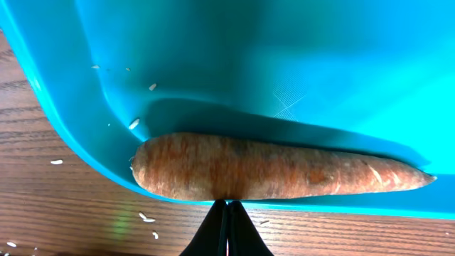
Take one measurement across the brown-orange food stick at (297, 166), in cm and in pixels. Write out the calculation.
Physical span ≈ 12.2 cm
Endpoints: (130, 166), (411, 166)
Span in pixels = 411 - 130 = 281 px
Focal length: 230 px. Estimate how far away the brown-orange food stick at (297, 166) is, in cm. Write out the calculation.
Depth = focal length * physical span / span in pixels = 230 * 12.2 / 281 = 10.0 cm
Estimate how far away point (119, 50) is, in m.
0.085
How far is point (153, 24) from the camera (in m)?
0.079
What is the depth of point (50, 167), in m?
0.124
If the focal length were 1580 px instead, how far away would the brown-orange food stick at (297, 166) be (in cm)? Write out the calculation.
Depth = focal length * physical span / span in pixels = 1580 * 12.2 / 281 = 68.6 cm
